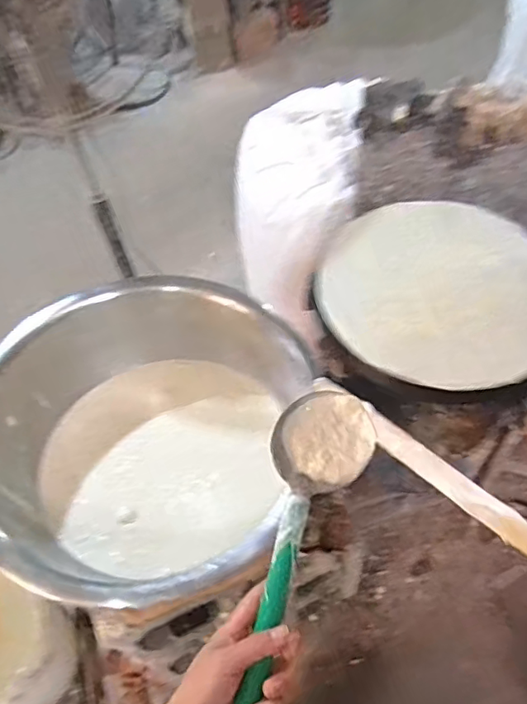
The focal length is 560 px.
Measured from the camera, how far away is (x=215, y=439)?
943 mm

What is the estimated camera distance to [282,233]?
1.497 metres

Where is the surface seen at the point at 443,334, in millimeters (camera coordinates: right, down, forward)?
(273, -25, 832)

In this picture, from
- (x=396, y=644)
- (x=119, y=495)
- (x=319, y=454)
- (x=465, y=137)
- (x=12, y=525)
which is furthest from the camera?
(x=396, y=644)

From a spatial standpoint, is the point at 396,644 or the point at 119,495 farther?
the point at 396,644

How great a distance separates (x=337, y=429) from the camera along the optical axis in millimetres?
498

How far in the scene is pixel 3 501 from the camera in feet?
2.716

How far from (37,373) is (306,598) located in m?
0.716

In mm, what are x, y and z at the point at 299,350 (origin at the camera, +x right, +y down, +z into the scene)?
(60, 2, 887)

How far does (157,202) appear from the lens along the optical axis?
2249 millimetres

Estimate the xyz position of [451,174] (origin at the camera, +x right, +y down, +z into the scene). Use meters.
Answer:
(0.426, -0.392, 1.273)

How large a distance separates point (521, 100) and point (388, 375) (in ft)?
2.229

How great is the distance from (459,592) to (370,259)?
3.187 feet

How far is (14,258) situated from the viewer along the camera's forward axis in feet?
7.424

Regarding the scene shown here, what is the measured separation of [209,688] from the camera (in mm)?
404

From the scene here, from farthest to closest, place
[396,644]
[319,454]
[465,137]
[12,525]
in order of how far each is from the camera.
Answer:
[396,644], [465,137], [12,525], [319,454]

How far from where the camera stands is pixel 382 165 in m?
1.319

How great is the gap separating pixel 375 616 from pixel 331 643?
0.436 ft

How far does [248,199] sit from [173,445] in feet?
2.790

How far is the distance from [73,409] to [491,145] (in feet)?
3.224

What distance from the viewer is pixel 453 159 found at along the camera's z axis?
1243 mm

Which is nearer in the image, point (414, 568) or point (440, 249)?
point (440, 249)

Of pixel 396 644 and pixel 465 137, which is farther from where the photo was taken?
pixel 396 644
